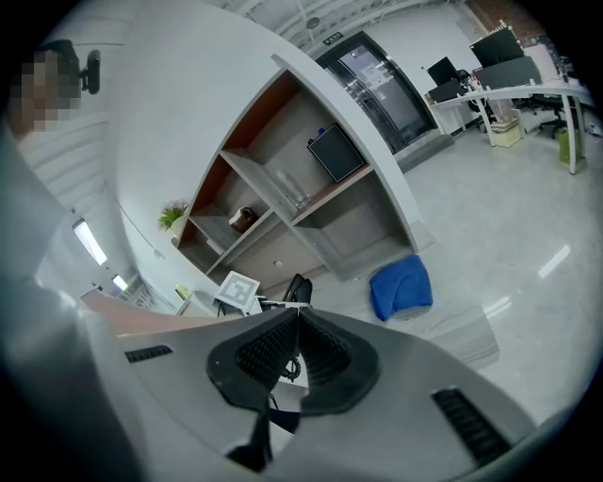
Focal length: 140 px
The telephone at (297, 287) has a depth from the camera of 13 inches.
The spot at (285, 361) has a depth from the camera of 3 inches.
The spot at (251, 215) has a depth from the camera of 18 inches.
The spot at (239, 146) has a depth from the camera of 14 inches.
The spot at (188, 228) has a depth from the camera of 22 inches.
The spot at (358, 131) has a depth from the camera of 13 inches.
